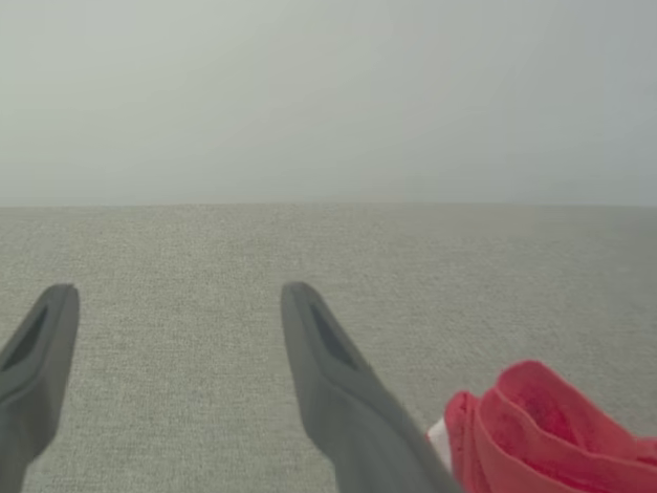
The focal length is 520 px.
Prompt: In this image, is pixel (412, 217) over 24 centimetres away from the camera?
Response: yes

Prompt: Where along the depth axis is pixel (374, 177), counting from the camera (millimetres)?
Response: Close to 691 millimetres.

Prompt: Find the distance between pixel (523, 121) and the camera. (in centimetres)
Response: Close to 69 centimetres.

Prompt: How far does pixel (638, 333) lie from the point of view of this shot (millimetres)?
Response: 338 millimetres.

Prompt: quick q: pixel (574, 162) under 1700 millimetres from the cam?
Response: yes

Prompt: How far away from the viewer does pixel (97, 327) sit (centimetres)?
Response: Looks like 28 centimetres.

